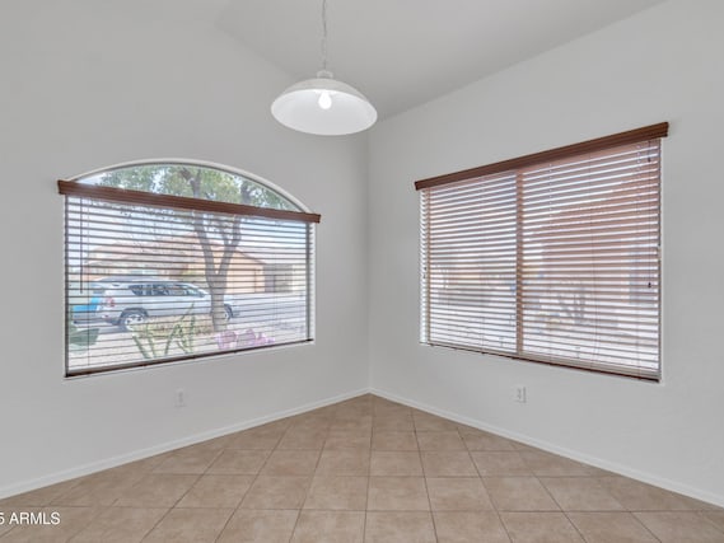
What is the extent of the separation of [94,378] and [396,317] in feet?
8.11

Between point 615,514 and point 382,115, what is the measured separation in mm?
3631

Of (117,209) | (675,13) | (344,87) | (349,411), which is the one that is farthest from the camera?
(349,411)

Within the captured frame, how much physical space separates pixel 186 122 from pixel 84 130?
66cm

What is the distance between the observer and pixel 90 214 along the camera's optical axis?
2.63m

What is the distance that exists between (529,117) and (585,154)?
0.53 m

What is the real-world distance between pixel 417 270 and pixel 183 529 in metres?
2.58

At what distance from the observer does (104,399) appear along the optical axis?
8.58ft

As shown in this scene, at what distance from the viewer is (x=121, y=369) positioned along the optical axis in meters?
2.72

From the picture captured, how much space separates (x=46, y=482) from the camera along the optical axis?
2.39 metres

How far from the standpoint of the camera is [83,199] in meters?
2.60

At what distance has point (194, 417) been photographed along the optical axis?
2991 mm

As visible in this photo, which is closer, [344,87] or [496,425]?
[344,87]

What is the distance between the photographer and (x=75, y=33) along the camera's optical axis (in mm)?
2524

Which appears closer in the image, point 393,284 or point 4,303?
point 4,303

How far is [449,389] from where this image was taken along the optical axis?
11.1ft

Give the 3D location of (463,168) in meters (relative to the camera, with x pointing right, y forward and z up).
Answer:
(0.88, 3.27, 0.89)

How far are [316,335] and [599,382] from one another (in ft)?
7.85

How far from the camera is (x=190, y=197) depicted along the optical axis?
300 cm

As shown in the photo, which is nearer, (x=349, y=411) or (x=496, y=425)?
(x=496, y=425)

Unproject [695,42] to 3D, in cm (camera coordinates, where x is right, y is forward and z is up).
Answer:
(188, 208, 129)

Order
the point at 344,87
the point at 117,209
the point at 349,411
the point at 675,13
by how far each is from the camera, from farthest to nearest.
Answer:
the point at 349,411 > the point at 117,209 > the point at 675,13 > the point at 344,87

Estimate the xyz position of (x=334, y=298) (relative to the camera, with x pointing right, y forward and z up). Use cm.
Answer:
(-28, 387, -27)
